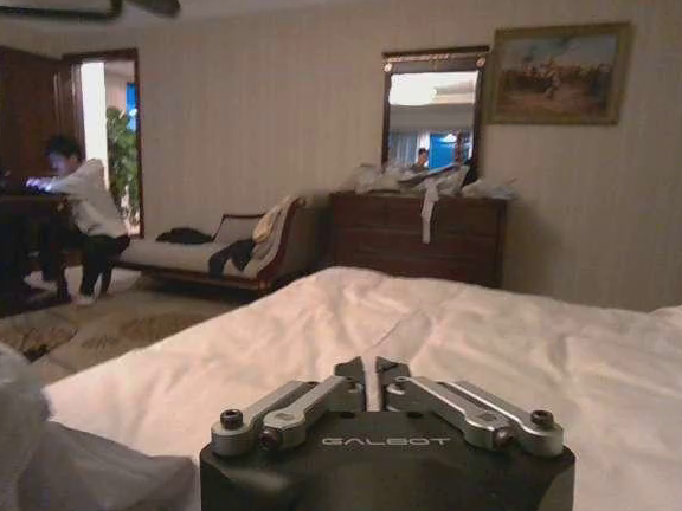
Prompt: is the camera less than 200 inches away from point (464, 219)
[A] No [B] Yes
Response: [B] Yes

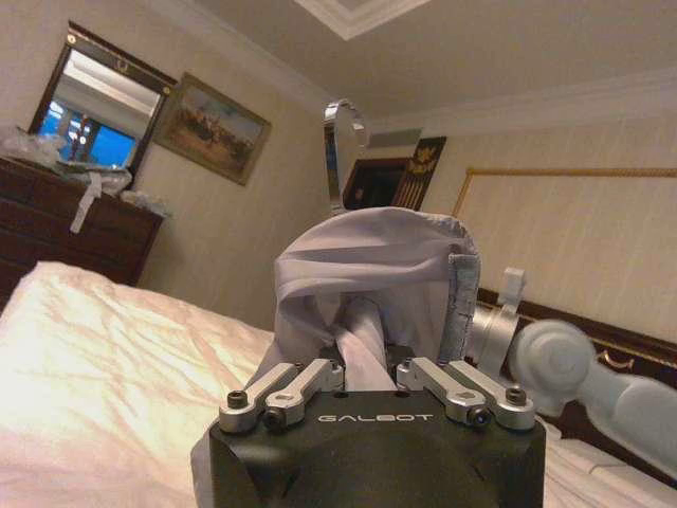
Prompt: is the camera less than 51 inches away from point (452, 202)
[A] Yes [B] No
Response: [B] No

